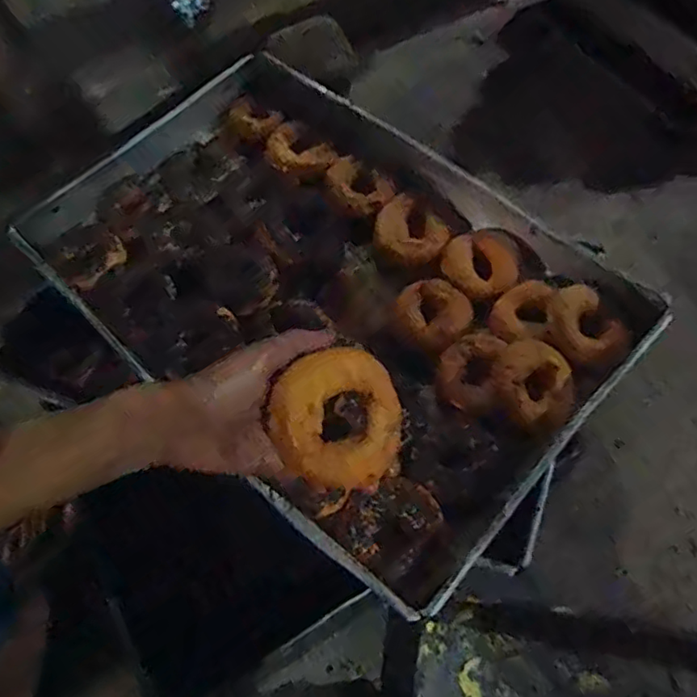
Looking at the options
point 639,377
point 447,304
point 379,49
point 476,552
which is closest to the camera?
point 476,552

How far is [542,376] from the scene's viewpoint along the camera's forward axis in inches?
23.85

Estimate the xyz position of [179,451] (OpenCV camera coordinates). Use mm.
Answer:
(-111, 67, 401)

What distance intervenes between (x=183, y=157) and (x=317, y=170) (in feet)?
0.61

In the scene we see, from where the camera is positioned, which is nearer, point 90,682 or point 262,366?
point 262,366

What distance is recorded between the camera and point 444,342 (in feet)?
2.17

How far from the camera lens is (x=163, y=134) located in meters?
0.77

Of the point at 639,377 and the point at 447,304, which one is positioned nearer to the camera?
the point at 447,304

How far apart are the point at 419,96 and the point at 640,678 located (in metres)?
1.03

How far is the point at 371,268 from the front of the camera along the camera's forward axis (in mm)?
722

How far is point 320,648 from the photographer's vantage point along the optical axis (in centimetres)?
68.9

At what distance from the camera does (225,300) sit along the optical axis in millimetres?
684

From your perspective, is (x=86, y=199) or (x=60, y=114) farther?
(x=60, y=114)

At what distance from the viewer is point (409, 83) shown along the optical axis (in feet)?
3.96

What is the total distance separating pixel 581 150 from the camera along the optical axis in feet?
3.65

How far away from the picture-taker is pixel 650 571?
2.372 feet

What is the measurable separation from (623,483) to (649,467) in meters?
0.04

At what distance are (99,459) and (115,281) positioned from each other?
14.66 inches

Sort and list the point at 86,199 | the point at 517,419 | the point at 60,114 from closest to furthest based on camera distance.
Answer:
the point at 517,419 → the point at 86,199 → the point at 60,114

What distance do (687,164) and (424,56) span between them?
0.53 m

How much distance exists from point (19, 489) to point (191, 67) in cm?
93.7

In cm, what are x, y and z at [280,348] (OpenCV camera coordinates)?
(-4.4, 0.0, 39.8)

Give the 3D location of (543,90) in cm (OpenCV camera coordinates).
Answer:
(37.1, -49.1, 116.7)
